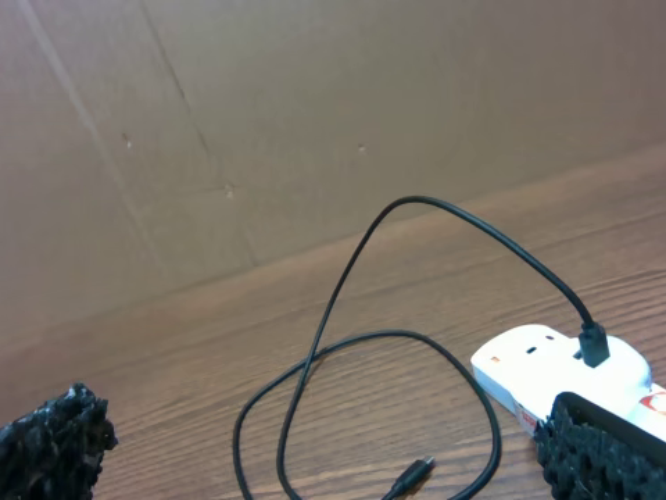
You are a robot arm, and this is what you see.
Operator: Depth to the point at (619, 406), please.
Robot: 22.6 cm.
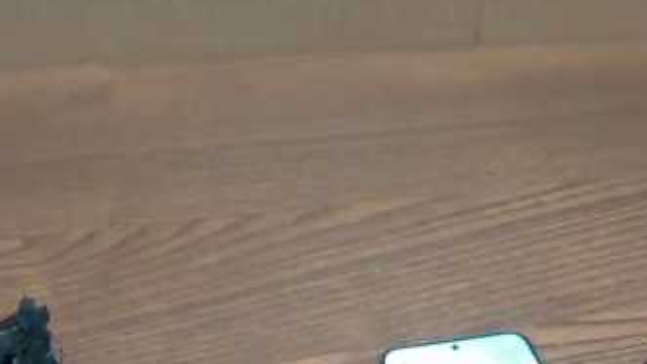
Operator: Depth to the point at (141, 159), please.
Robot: 46.0 cm.
